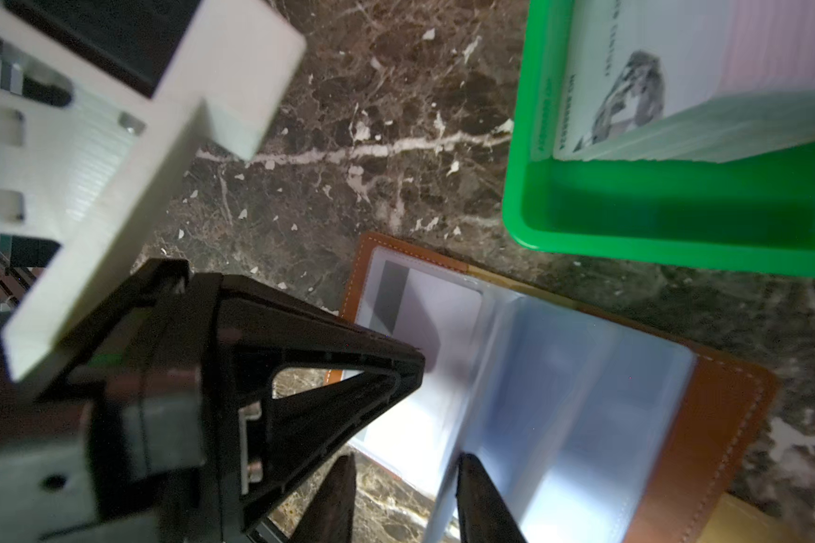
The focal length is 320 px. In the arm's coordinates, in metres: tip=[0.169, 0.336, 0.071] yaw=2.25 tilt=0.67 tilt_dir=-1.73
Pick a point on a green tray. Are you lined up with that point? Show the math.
Green tray: at (761, 213)
Where the gripper would land if lowered vertically: (456, 413)
Gap right in the picture ≈ 0.100 m
Gap up in the picture ≈ 0.074 m
Picture right, in the arm's axes = (cos(yaw), sin(yaw)) = (cos(2.25), sin(2.25)) = (-0.628, 0.778)
Picture up, in the arm's axes = (-sin(yaw), cos(yaw)) = (-0.778, -0.628)
Move = gap right · picture right + gap up · picture up = 0.100 · (-0.628, 0.778) + 0.074 · (-0.778, -0.628) = (-0.120, 0.031) m
Goal = tip + move = (0.169, 0.336) + (-0.120, 0.031) = (0.049, 0.367) m
Distance to move = √((-0.120)² + 0.031²) = 0.124 m
Lined up (within 0.02 m)? 0.124 ≥ 0.02, so no
